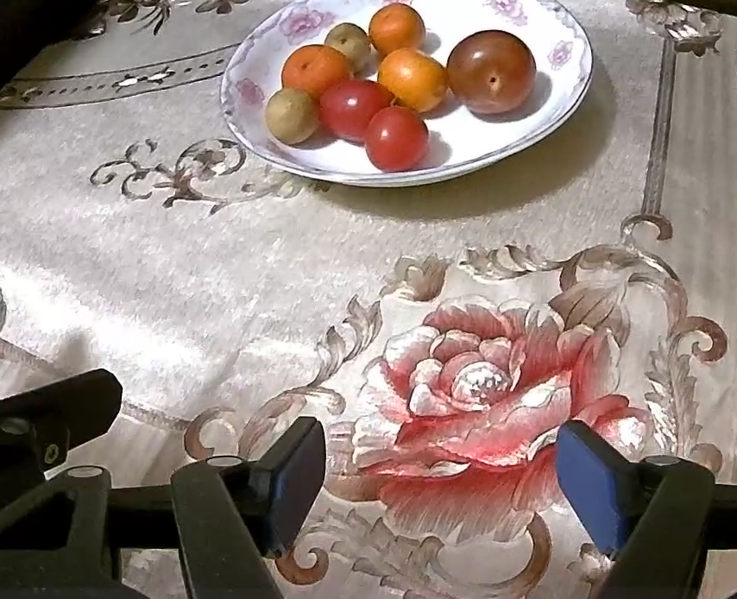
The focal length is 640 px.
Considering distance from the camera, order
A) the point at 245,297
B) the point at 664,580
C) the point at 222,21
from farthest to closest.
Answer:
the point at 222,21, the point at 245,297, the point at 664,580

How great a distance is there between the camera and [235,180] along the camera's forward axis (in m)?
0.30

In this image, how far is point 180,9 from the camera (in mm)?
417

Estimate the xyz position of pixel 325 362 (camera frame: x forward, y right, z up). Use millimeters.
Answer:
(237, -16, -23)

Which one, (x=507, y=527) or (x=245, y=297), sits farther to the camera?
(x=245, y=297)

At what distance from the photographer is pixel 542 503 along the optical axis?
191mm

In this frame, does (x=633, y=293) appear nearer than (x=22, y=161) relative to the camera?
Yes

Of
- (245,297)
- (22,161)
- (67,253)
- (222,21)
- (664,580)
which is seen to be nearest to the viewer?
(664,580)

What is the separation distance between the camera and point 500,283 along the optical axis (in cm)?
24.4

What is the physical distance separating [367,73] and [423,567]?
24.6 centimetres

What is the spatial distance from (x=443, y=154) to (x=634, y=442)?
15.2 cm

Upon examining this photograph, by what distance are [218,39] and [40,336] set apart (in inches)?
8.88

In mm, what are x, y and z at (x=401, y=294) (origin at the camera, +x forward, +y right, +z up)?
(249, 13, 2)

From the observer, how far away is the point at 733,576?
0.510 feet

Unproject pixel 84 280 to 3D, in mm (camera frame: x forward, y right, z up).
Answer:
(277, -133, 8)

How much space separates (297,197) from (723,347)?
0.19 m

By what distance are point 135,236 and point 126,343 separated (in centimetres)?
6.0

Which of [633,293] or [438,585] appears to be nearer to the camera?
[438,585]

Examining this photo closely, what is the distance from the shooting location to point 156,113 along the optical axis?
0.34 meters

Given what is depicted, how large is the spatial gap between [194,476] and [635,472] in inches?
2.75

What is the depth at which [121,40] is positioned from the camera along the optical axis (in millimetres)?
405

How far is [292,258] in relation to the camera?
26.9cm

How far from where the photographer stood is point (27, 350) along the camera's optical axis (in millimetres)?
258
